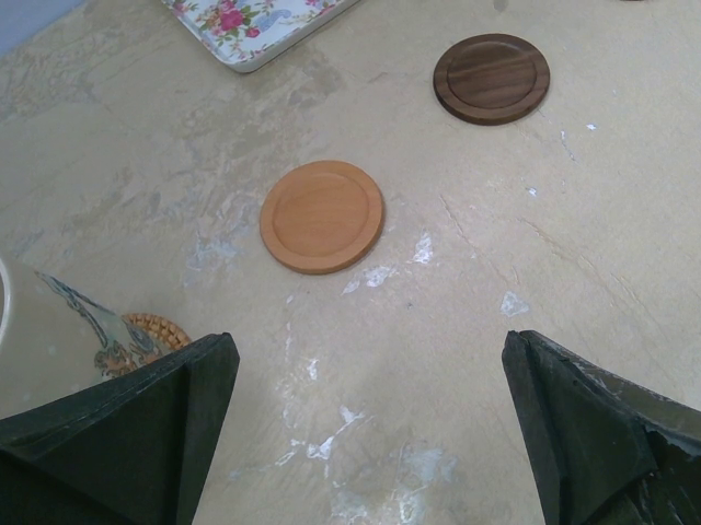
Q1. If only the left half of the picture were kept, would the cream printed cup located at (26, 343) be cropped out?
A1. no

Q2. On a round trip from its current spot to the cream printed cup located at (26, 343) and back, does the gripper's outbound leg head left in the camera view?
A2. yes

